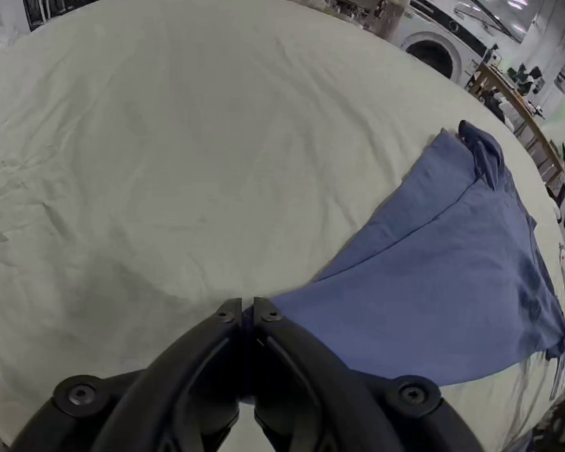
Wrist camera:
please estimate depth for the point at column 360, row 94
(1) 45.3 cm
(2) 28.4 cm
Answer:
2
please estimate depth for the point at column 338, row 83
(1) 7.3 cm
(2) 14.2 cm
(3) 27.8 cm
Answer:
3
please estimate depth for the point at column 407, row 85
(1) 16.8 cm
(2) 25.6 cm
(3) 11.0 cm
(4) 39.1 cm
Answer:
4
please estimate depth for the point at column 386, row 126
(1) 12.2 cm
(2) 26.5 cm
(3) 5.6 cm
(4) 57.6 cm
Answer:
2
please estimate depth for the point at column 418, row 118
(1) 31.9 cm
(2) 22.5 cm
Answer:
1
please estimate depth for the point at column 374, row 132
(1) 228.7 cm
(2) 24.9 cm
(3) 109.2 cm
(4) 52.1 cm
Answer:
2
